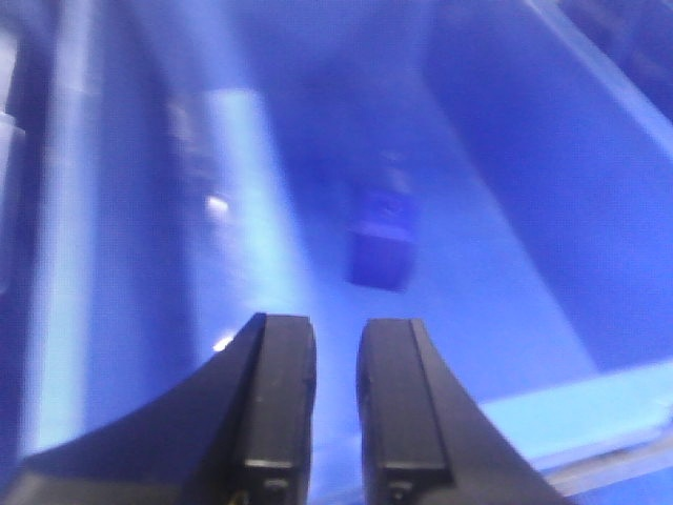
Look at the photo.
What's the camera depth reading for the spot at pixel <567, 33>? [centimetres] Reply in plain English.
Somewhere near 37.3 centimetres.

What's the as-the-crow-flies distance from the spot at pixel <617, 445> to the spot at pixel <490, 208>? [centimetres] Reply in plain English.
Roughly 30.1 centimetres.

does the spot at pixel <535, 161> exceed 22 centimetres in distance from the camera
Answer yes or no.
yes

